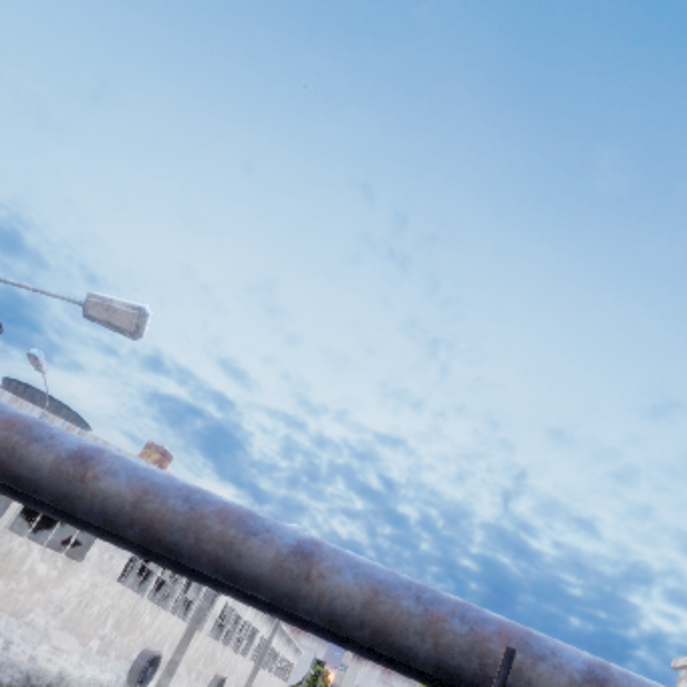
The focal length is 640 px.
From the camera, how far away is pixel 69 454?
497cm

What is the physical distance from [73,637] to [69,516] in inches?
894

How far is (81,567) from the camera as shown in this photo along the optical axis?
84.5 feet

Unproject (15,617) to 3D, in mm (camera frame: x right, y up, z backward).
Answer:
(-12910, -11037, -24733)

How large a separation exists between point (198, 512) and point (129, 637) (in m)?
29.4

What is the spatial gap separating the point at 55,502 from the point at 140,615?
2857 centimetres

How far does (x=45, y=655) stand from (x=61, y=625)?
1.20 meters

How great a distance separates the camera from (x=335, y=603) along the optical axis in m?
4.32

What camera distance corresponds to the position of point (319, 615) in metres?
4.38

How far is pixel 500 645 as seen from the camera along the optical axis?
13.5ft

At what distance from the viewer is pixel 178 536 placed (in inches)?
182

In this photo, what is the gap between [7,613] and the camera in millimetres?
24823

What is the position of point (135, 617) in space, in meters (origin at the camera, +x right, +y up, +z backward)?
(-9.79, -13.24, -29.40)

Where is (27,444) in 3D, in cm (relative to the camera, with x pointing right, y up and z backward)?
(-241, -84, -502)

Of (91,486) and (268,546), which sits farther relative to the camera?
(91,486)

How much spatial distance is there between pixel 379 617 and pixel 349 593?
0.27 m

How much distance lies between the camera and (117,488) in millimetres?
4806

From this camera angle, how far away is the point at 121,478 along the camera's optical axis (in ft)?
15.9

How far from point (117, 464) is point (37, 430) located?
2.37ft
